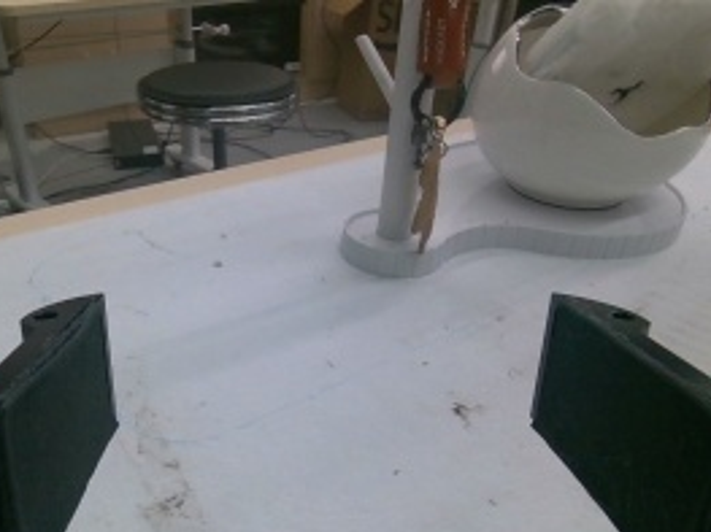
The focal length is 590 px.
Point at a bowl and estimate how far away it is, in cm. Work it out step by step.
Location: (560, 149)
Edge pixels: (480, 71), (680, 167)
Size in the image = √((680 - 480)² + (167 - 71)²) = 222 px
Actual size ≈ 12.6 cm
Depth = focal length · actual size / size in the image = 590 · 12.6 / 222 = 33.5 cm
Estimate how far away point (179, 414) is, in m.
0.232
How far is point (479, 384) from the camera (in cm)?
25.0
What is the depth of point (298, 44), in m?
2.710
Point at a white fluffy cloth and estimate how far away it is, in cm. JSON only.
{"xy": [636, 49], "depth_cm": 30.3}
